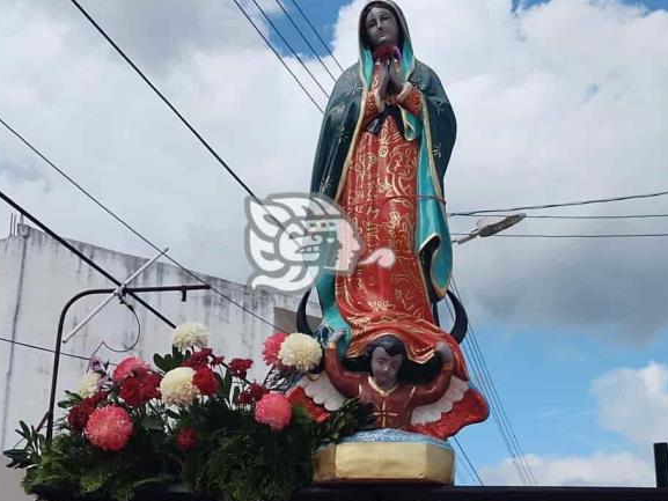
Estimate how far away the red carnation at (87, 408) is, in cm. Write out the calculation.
Edge pixels: (102, 391), (73, 431)
True size ≈ 27.2 cm
Size in pixels = √((102 − 73)² + (431 − 391)²) = 49 px
Focal length ≈ 1130 px
Depth = focal length × true size ÷ size in pixels = 1130 × 27.2 ÷ 49 = 627.3 cm
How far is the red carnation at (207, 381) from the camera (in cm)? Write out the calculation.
Edge pixels: (206, 367), (206, 395)
True size ≈ 15.5 cm
Size in pixels = 395 − 367 = 28 px
Depth = focal length × true size ÷ size in pixels = 1130 × 15.5 ÷ 28 = 625.5 cm
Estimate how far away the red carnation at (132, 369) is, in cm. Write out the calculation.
Edge pixels: (111, 377), (147, 363)
True size ≈ 22.3 cm
Size in pixels = √((147 − 111)² + (377 − 363)²) = 39 px
Depth = focal length × true size ÷ size in pixels = 1130 × 22.3 ÷ 39 = 646.1 cm
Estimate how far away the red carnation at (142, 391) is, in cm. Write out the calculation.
Edge pixels: (118, 393), (159, 393)
True size ≈ 23.0 cm
Size in pixels = 159 − 118 = 41 px
Depth = focal length × true size ÷ size in pixels = 1130 × 23.0 ÷ 41 = 633.9 cm
